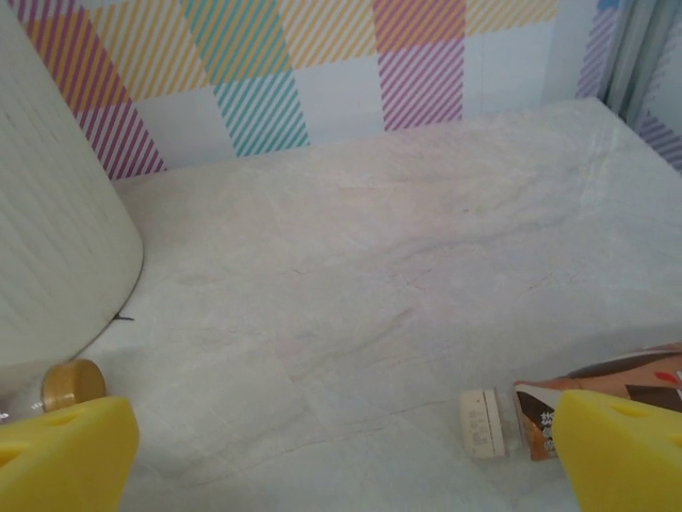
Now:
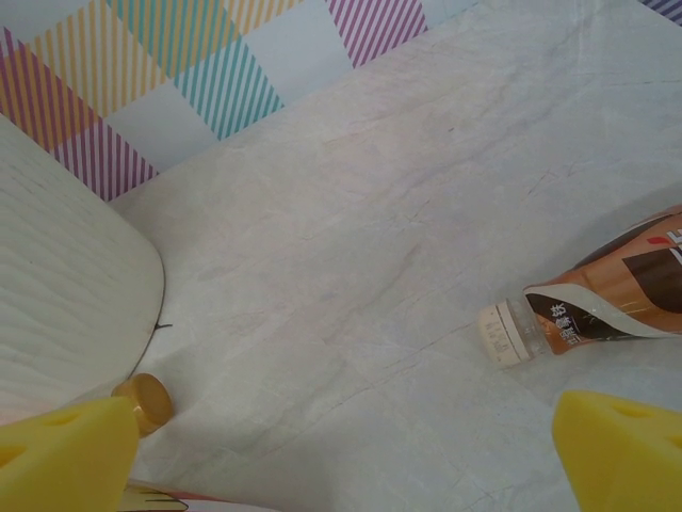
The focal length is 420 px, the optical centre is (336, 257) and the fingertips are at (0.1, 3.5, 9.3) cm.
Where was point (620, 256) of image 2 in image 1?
[623, 380]
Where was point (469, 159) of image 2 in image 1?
[477, 242]
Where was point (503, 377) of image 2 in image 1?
[470, 465]
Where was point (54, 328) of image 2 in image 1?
[12, 283]
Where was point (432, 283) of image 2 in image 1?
[416, 349]
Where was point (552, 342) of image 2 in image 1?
[533, 448]
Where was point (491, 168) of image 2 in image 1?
[497, 255]
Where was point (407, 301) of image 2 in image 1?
[387, 361]
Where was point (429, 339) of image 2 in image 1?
[402, 406]
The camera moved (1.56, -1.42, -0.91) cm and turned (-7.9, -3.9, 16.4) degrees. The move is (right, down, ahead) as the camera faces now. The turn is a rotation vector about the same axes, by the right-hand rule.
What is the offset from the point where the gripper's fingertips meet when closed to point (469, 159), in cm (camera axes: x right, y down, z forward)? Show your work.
Match in image 1: (477, 242)
Lens distortion: small
With the camera's turn undone = (477, 242) rotated by (7.9, 3.9, -16.4) degrees = (494, 137)
Parallax in x = 494 - 469 = 25 px
Pixels from centre = 494 - 336 = 158 px
Depth = (focal length * move right - pixels from centre * move ahead) / parallax = (420 * 1.56 - 158 * (-0.91)) / 25 = (655.2 - (-143.78)) / 25 = 798.98 / 25 = 32.0 cm
Right of the camera = (x - centre x) * depth / focal length = (469 - 336) * 32.0 / 420 = 10.1 cm
Down from the camera = (y - centre y) * depth / focal length = (159 - 257) * 32.0 / 420 = -7.5 cm
Offset = (right, down, depth) - fingertips = (10.1, -7.5, 32.0) - (0.1, 3.5, 9.3) = (10.0, -11.0, 22.7) cm
If I closed now, would that point be between the fingertips? no
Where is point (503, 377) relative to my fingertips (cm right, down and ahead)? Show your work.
Match in image 1: (470, 465)
Lens distortion: small
With the camera's turn undone = (470, 465) rotated by (7.9, 3.9, -16.4) degrees = (539, 354)
Parallax in x = 539 - 503 = 36 px
Pixels from centre = 539 - 336 = 203 px
Depth = (focal length * move right - pixels from centre * move ahead) / parallax = (420 * 1.56 - 203 * (-0.91)) / 36 = (655.2 - (-184.73)) / 36 = 839.93 / 36 = 23.3 cm
Right of the camera = (x - centre x) * depth / focal length = (503 - 336) * 23.3 / 420 = 9.3 cm
Down from the camera = (y - centre y) * depth / focal length = (377 - 257) * 23.3 / 420 = 6.7 cm
Offset = (right, down, depth) - fingertips = (9.3, 6.7, 23.3) - (0.1, 3.5, 9.3) = (9.2, 3.2, 14.0) cm
If I closed now, would that point be between the fingertips? no
